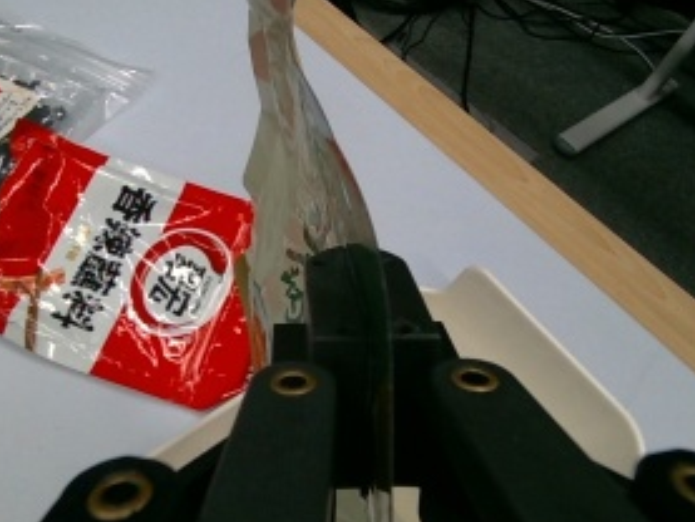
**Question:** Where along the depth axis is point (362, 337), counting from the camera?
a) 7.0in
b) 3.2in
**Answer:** b

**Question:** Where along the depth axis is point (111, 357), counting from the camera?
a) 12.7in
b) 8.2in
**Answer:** a

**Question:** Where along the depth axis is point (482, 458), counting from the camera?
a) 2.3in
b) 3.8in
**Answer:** a

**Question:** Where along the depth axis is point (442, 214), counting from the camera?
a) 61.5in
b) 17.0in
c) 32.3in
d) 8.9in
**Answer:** b

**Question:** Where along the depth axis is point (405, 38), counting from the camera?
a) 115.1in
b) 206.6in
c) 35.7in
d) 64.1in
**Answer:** d

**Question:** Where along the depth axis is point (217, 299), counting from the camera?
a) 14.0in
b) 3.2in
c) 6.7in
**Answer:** a

